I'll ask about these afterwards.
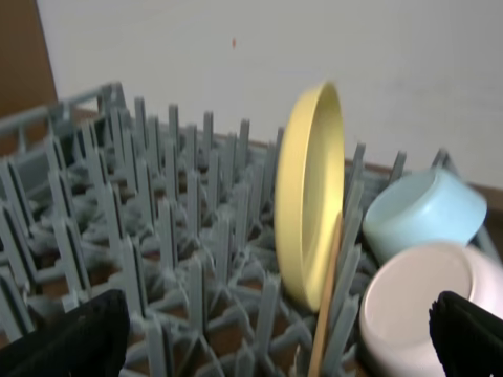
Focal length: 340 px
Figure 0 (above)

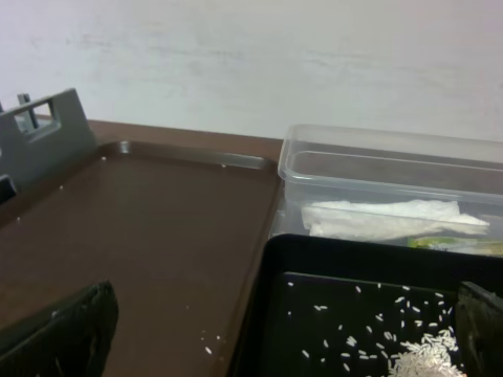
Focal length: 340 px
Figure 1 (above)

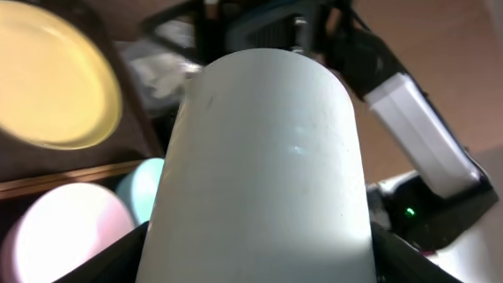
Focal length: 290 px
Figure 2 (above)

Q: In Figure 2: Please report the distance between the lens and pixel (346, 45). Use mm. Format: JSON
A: {"answer_mm": 304}
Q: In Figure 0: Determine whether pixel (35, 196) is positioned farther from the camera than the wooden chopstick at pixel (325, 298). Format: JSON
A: {"answer": true}
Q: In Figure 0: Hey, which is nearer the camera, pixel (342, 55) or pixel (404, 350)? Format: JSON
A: {"answer": "pixel (404, 350)"}
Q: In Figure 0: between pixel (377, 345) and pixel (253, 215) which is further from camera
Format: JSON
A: {"answer": "pixel (253, 215)"}
